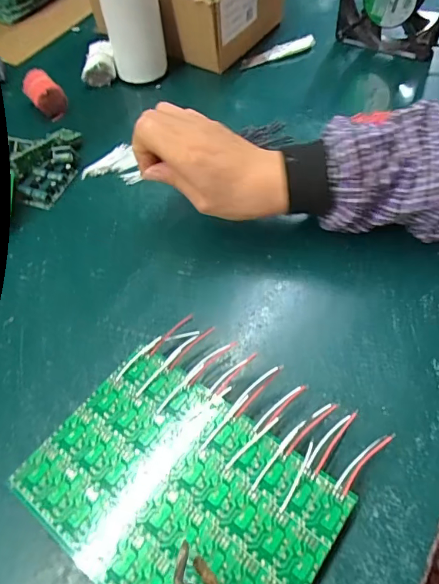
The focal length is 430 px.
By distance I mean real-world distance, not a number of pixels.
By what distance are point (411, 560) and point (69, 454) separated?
0.668 feet

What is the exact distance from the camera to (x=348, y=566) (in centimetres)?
23.2

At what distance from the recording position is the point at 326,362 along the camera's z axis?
0.304 meters

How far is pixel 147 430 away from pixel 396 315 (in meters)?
0.196

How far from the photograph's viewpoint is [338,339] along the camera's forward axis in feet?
1.031

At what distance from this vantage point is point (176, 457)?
0.259 meters

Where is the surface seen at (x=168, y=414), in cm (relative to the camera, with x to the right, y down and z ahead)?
(-3.3, 7.9, 27.6)

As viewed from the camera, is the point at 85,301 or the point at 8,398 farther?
the point at 85,301

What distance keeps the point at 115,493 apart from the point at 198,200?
0.216 meters

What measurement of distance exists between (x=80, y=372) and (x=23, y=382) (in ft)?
0.134

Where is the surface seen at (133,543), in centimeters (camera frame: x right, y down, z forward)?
(-4.7, 13.7, 23.4)

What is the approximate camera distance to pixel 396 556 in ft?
0.769

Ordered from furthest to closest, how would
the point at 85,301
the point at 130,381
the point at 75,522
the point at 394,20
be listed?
the point at 394,20, the point at 85,301, the point at 130,381, the point at 75,522

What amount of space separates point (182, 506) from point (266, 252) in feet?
0.687

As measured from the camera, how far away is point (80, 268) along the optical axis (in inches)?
14.58

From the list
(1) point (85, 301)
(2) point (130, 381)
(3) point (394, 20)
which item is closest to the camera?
(2) point (130, 381)

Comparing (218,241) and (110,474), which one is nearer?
(110,474)

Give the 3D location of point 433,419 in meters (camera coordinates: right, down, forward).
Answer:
(0.137, 0.081, 0.275)

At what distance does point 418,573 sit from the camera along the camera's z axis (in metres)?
0.229

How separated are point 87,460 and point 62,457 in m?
0.016

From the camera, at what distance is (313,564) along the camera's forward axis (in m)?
0.223

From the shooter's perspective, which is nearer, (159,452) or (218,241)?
(159,452)

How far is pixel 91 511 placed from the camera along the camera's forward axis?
0.244 m
